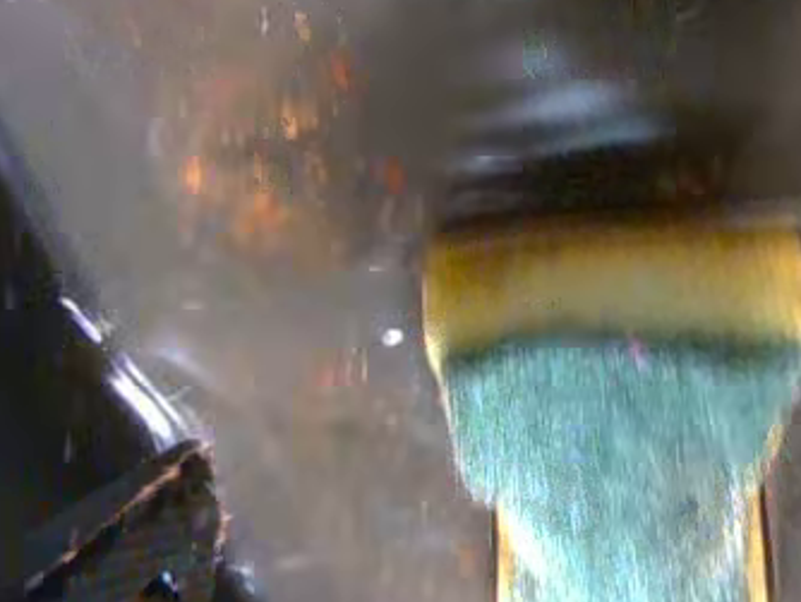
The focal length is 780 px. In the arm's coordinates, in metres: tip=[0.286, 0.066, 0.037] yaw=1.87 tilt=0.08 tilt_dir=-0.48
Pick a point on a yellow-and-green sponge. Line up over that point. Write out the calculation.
Yellow-and-green sponge: at (619, 399)
Going straight down, the gripper lands at: (520, 410)
Gap right in the image ≈ 0.013 m
Gap up in the image ≈ 0.002 m
Image right, in the arm's axes = (cos(yaw), sin(yaw)) = (cos(1.87), sin(1.87)) = (-0.295, 0.956)
Image up, in the arm's axes = (-sin(yaw), cos(yaw)) = (-0.956, -0.295)
Move = gap right × image right + gap up × image up = 0.013 × (-0.295, 0.956) + 0.002 × (-0.956, -0.295) = (-0.006, 0.012) m
New position = tip + move = (0.286, 0.066) + (-0.006, 0.012) = (0.280, 0.078) m
Distance to move = √((-0.006)² + 0.012²) = 0.013 m
Lined up before the move (within 0.02 m)? 0.013 < 0.02, so yes
